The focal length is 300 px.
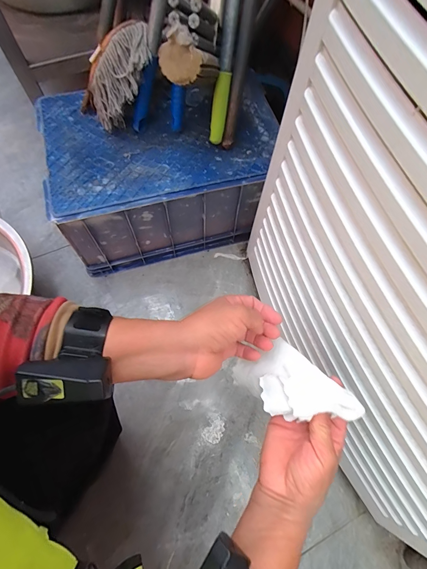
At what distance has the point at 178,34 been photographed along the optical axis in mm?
384

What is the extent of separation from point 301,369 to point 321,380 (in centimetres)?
2.3

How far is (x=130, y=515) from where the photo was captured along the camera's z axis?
55.1 centimetres

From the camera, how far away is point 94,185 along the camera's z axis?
0.567m

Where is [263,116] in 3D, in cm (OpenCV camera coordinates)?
(11.1, -37.5, 65.8)

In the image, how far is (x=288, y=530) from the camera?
0.915ft

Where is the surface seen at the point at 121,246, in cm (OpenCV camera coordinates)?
(-21.1, -8.6, 67.8)

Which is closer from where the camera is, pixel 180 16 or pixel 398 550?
pixel 180 16

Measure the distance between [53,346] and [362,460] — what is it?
0.478 metres

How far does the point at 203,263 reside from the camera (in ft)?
2.499

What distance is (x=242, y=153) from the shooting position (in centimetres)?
61.5

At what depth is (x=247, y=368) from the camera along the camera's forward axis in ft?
1.229

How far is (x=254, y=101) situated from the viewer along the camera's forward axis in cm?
67.1

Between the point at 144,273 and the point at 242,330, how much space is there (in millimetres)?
511

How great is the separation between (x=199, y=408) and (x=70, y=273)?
457 millimetres

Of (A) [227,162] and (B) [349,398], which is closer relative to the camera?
(B) [349,398]

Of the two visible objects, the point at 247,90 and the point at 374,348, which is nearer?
the point at 374,348

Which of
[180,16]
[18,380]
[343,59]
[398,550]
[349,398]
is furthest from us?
[398,550]

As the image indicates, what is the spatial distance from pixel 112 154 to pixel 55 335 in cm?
48.0

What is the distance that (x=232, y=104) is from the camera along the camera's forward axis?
0.567 meters

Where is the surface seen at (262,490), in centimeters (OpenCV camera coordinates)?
(5.1, 21.4, 30.8)

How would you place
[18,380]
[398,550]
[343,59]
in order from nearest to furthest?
[18,380] → [343,59] → [398,550]
